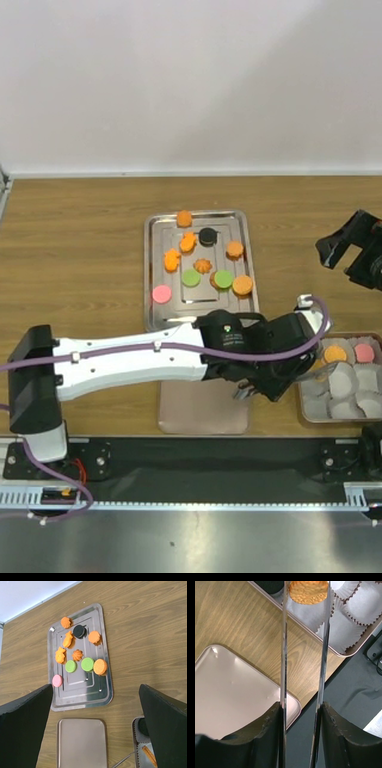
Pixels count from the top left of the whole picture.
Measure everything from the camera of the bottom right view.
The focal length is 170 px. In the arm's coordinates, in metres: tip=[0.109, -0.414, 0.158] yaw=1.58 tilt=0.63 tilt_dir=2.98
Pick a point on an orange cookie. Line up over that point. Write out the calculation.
Orange cookie: pixel (308, 591)
Where the gripper would land: (292, 674)
Offset right in the picture ≈ 0.019 m
Offset up in the picture ≈ 0.111 m
Picture right, in the arm's axes = (cos(yaw), sin(yaw)) = (cos(1.58), sin(1.58)) = (-0.009, 1.000)
Picture up, in the arm's axes = (-sin(yaw), cos(yaw)) = (-1.000, -0.009)
Move = offset right * picture right + offset up * picture up = 0.019 * (-0.009, 1.000) + 0.111 * (-1.000, -0.009) = (-0.111, 0.018) m
Goal = tip + move = (0.109, -0.414) + (-0.111, 0.018) = (-0.002, -0.396) m
Distance to move = sqrt((-0.111)^2 + 0.018^2) = 0.112 m
Already lined up (within 0.02 m)? 0.112 >= 0.02, so no
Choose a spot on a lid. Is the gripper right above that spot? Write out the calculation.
Lid: pixel (220, 696)
Where the gripper would land: (292, 674)
Offset right in the picture ≈ -0.124 m
Offset up in the picture ≈ -0.036 m
Picture right, in the arm's axes = (cos(yaw), sin(yaw)) = (cos(1.58), sin(1.58)) = (-0.009, 1.000)
Picture up, in the arm's axes = (-sin(yaw), cos(yaw)) = (-1.000, -0.009)
Move = offset right * picture right + offset up * picture up = -0.124 * (-0.009, 1.000) + (-0.036) * (-1.000, -0.009) = (0.037, -0.124) m
Goal = tip + move = (0.109, -0.414) + (0.037, -0.124) = (0.146, -0.538) m
Distance to move = sqrt(0.037^2 + (-0.124)^2) = 0.129 m
Lined up (within 0.02 m)? 0.129 >= 0.02, so no
